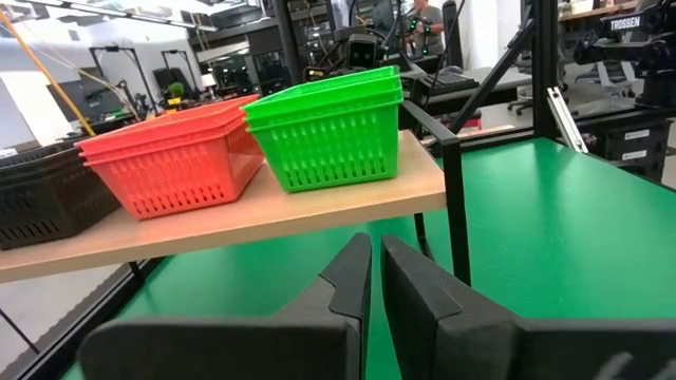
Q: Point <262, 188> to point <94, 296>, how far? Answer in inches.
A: 14.6 inches
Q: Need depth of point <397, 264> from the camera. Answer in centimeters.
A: 8.1 centimeters
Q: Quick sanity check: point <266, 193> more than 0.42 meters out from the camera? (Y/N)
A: N
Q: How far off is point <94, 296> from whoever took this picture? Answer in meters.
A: 0.481 meters
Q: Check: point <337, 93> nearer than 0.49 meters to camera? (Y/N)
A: Y
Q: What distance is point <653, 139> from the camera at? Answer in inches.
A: 28.9 inches
